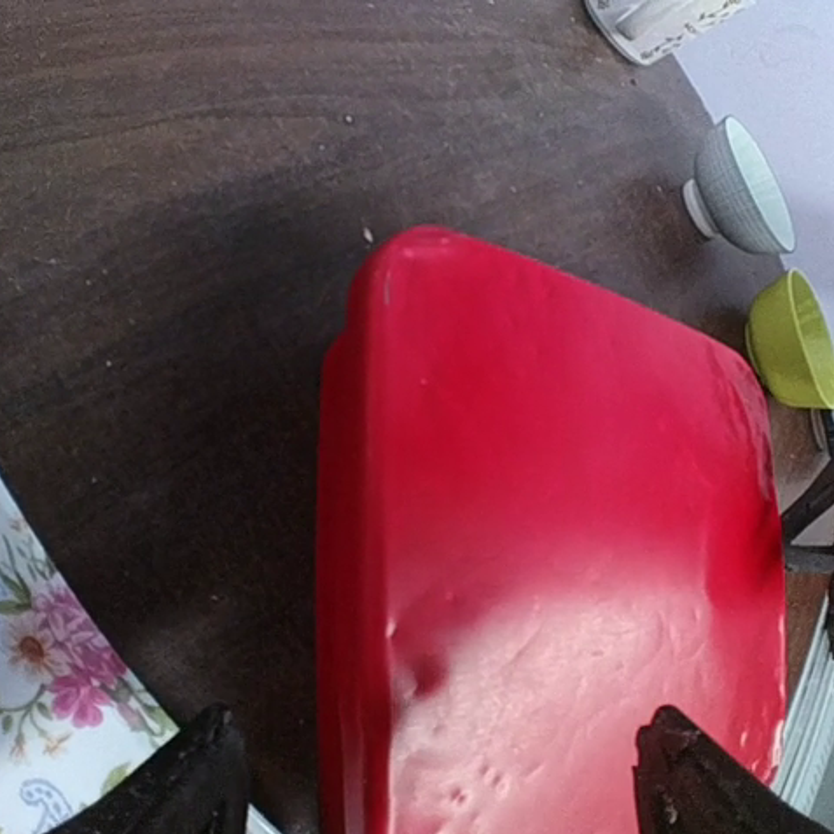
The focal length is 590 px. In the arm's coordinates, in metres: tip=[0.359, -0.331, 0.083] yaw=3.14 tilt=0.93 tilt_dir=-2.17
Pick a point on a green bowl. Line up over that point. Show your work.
Green bowl: pixel (792, 354)
Going straight down, the gripper lands at: (398, 727)
Offset right in the image ≈ 0.329 m
Offset up in the image ≈ 0.185 m
Image right, in the arm's axes = (cos(yaw), sin(yaw)) = (cos(3.14), sin(3.14)) = (-1.000, 0.002)
Image up, in the arm's axes = (-sin(yaw), cos(yaw)) = (-0.002, -1.000)
Move = offset right * image right + offset up * image up = 0.329 * (-1.000, 0.002) + 0.185 * (-0.002, -1.000) = (-0.329, -0.184) m
New position = tip + move = (0.359, -0.331) + (-0.329, -0.184) = (0.030, -0.515) m
Length of the move = sqrt((-0.329)^2 + (-0.184)^2) = 0.377 m
Lined up before the move (within 0.02 m)? 0.377 >= 0.02, so no
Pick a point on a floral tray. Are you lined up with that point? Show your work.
Floral tray: pixel (4, 712)
Going straight down, the gripper lands at: (398, 727)
Offset right in the image ≈ -0.075 m
Offset up in the image ≈ -0.010 m, after correcting for the viewing angle (in raw pixels, the point is above the landing spot)
Image right, in the arm's axes = (cos(yaw), sin(yaw)) = (cos(3.14), sin(3.14)) = (-1.000, 0.002)
Image up, in the arm's axes = (-sin(yaw), cos(yaw)) = (-0.002, -1.000)
Move = offset right * image right + offset up * image up = -0.075 * (-1.000, 0.002) + (-0.010) * (-0.002, -1.000) = (0.075, 0.010) m
New position = tip + move = (0.359, -0.331) + (0.075, 0.010) = (0.434, -0.321) m
Length of the move = sqrt(0.075^2 + 0.010^2) = 0.076 m
Lined up (within 0.02 m)? 0.076 >= 0.02, so no
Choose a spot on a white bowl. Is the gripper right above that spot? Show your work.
White bowl: pixel (733, 196)
Going straight down, the gripper lands at: (398, 727)
Offset right in the image ≈ 0.261 m
Offset up in the image ≈ 0.278 m
Image right, in the arm's axes = (cos(yaw), sin(yaw)) = (cos(3.14), sin(3.14)) = (-1.000, 0.002)
Image up, in the arm's axes = (-sin(yaw), cos(yaw)) = (-0.002, -1.000)
Move = offset right * image right + offset up * image up = 0.261 * (-1.000, 0.002) + 0.278 * (-0.002, -1.000) = (-0.262, -0.277) m
New position = tip + move = (0.359, -0.331) + (-0.262, -0.277) = (0.097, -0.608) m
Length of the move = sqrt((-0.262)^2 + (-0.277)^2) = 0.381 m
Lined up (within 0.02 m)? 0.381 >= 0.02, so no
